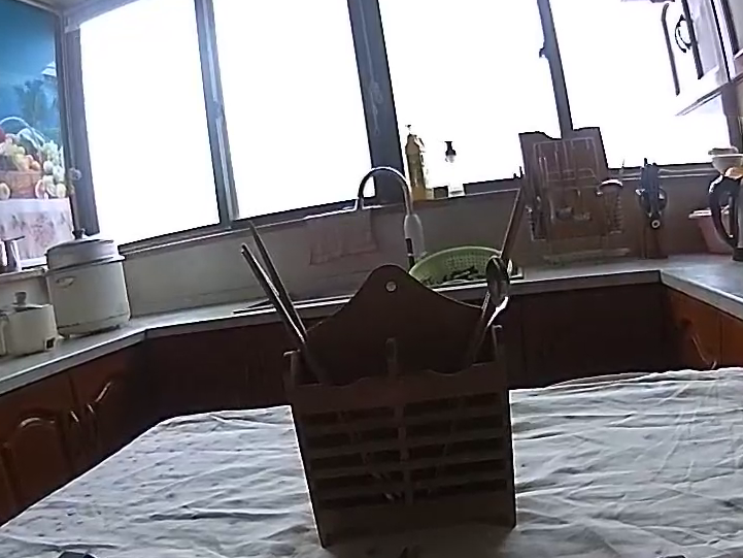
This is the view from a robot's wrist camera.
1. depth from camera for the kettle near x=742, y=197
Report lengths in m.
approximately 1.39 m
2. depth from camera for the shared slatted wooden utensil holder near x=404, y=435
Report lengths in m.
approximately 0.42 m
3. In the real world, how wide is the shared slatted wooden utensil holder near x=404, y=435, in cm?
approximately 14 cm
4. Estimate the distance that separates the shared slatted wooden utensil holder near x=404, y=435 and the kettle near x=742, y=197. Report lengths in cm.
approximately 143 cm
